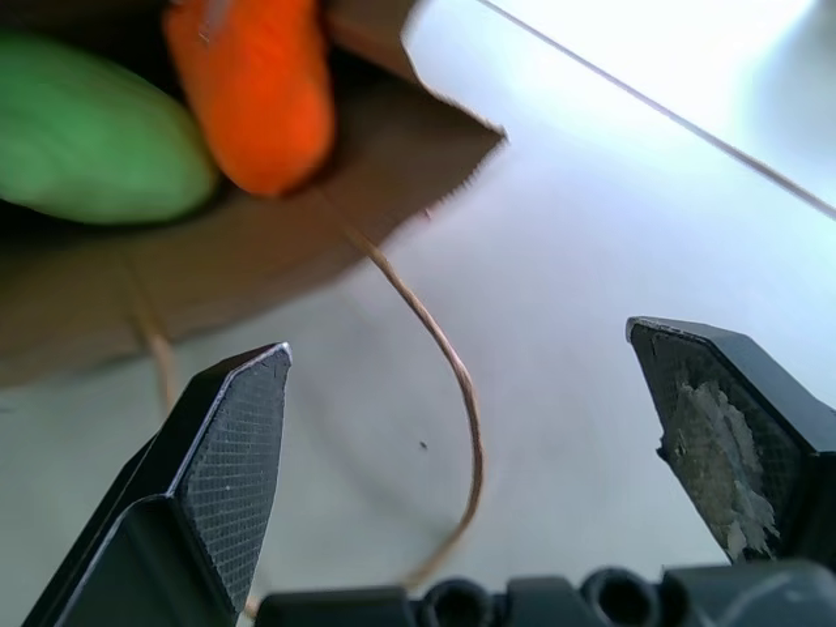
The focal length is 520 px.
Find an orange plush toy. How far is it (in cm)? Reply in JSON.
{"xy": [248, 55], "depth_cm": 15.4}
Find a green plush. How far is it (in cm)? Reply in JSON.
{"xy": [99, 149], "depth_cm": 15.0}
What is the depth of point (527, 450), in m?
0.15
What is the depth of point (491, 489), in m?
0.15
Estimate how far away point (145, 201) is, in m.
0.17
